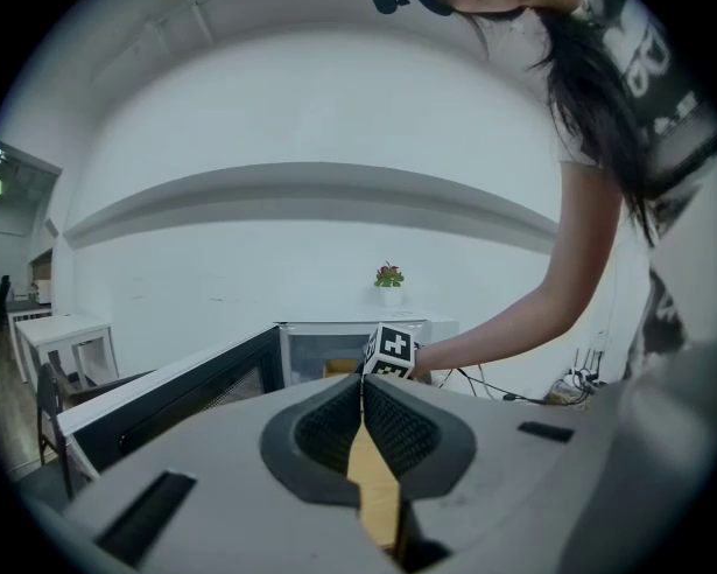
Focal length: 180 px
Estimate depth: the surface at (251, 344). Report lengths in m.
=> roughly 0.243 meters
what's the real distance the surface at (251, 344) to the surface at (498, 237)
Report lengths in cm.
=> roughly 113.1 centimeters
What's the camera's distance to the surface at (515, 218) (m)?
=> roughly 0.783 meters
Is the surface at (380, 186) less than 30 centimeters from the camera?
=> nope
